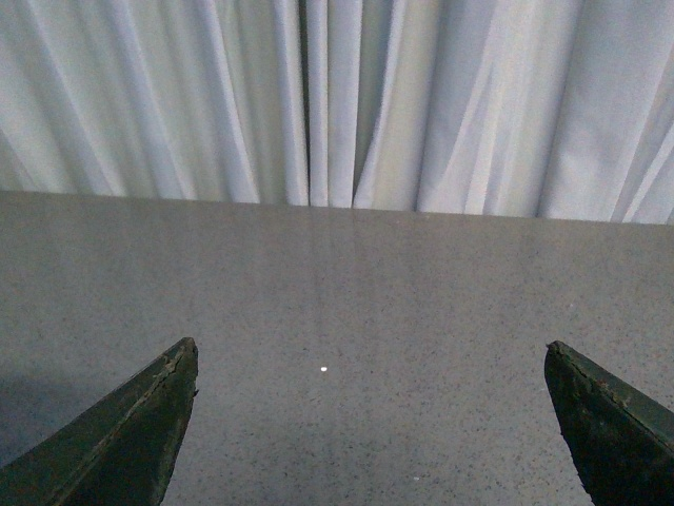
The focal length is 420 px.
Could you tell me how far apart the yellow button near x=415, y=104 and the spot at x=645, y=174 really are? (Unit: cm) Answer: I don't see any yellow button in this image.
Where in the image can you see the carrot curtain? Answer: I don't see the carrot curtain anywhere in the frame.
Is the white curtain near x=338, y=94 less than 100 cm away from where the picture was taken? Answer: Yes
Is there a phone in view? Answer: No
